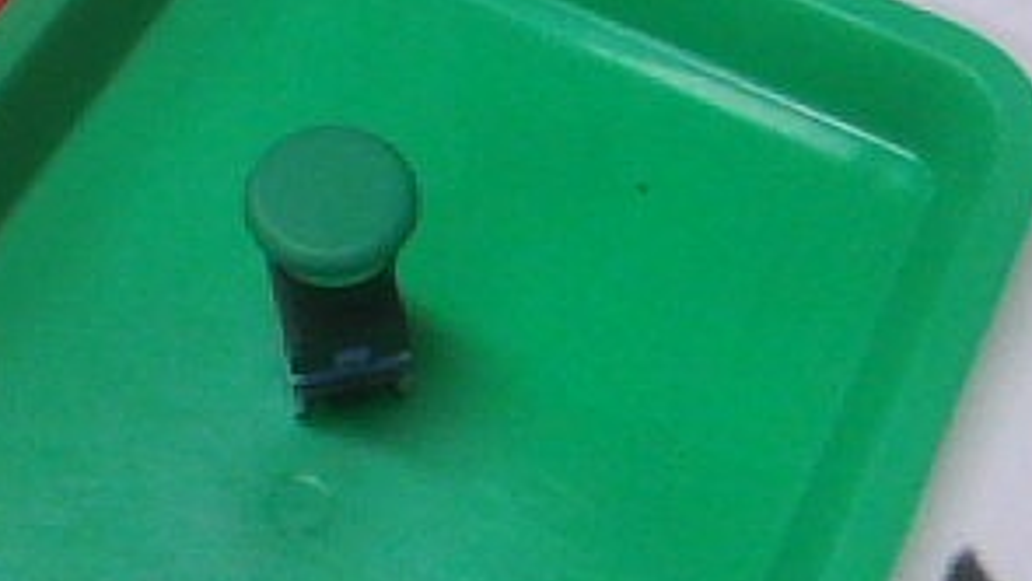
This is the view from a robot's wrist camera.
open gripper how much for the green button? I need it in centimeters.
3.7 cm
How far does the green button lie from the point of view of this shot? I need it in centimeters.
37.1 cm
